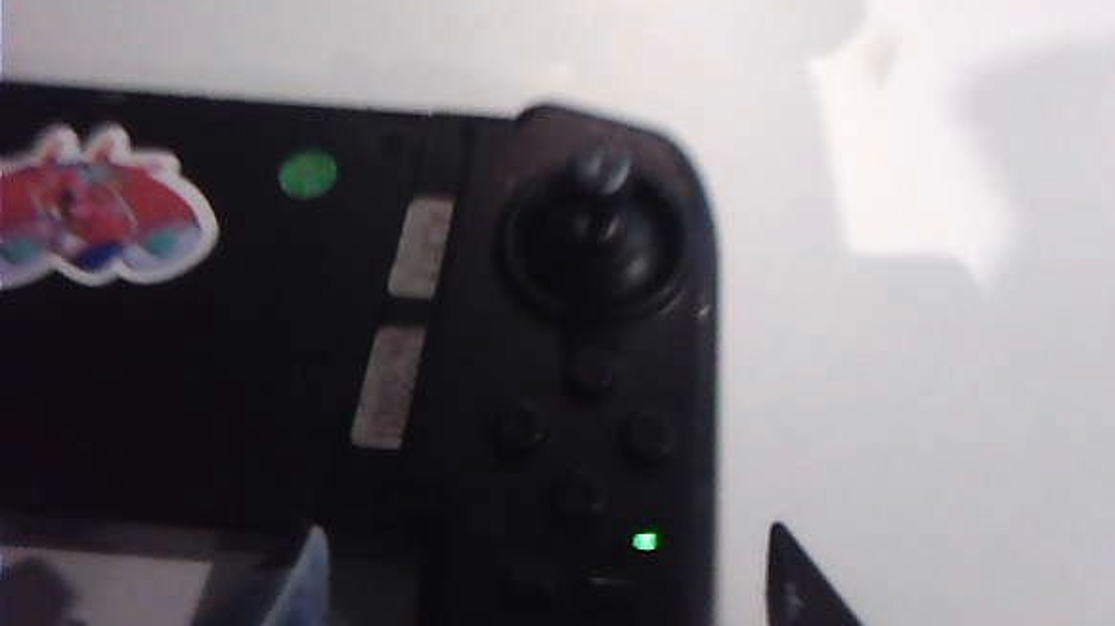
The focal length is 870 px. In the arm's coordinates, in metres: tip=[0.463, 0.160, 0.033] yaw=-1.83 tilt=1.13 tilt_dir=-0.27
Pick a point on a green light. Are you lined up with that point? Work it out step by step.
Green light: pixel (308, 173)
Spot straight below the gripper: (552, 571)
Gap right in the picture ≈ -0.048 m
Gap up in the picture ≈ 0.066 m
Picture right, in the arm's axes = (cos(yaw), sin(yaw)) = (cos(-1.83), sin(-1.83)) = (-0.256, -0.967)
Picture up, in the arm's axes = (-sin(yaw), cos(yaw)) = (0.967, -0.256)
Move = gap right × picture right + gap up × picture up = -0.048 × (-0.256, -0.967) + 0.066 × (0.967, -0.256) = (0.076, 0.030) m
Target = tip + move = (0.463, 0.160) + (0.076, 0.030) = (0.539, 0.190) m
Length of the move = √(0.076² + 0.030²) = 0.082 m
Lined up (within 0.02 m)? 0.082 ≥ 0.02, so no
